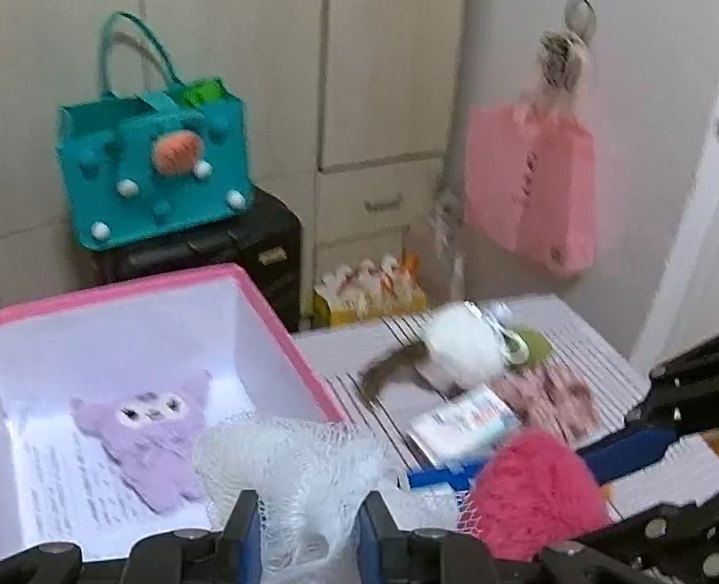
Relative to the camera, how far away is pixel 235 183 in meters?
0.988

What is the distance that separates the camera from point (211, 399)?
479 millimetres

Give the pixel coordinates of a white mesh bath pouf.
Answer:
[298,505]

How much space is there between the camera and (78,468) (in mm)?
404

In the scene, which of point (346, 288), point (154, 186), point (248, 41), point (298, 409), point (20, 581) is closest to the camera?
point (20, 581)

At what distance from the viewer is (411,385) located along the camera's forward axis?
531 millimetres

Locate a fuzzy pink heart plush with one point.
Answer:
(534,492)

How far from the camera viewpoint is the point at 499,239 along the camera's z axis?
1221 millimetres

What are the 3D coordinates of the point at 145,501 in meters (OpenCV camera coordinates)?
(-0.146, 0.142, 0.387)

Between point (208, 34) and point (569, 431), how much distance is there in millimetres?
896

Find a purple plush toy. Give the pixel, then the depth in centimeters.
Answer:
(149, 443), 39.3 centimeters

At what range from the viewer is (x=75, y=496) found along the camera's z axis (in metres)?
0.382

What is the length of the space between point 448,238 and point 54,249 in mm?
859

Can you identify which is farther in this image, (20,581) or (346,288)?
(346,288)

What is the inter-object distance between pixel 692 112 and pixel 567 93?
26.0 cm

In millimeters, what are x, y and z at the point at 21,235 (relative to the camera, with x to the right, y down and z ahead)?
(-606, -117, 997)

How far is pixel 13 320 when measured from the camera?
385mm

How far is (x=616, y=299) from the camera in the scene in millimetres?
1069

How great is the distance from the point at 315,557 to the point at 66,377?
1.178 ft

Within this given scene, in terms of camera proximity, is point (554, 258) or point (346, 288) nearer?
point (554, 258)
